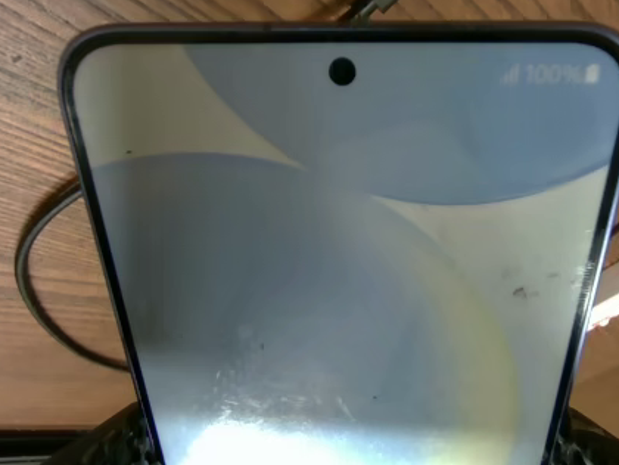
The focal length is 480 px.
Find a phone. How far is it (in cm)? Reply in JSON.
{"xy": [350, 179], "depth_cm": 6.6}
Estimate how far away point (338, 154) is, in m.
0.06
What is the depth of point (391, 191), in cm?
6.6
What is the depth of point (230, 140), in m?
0.07
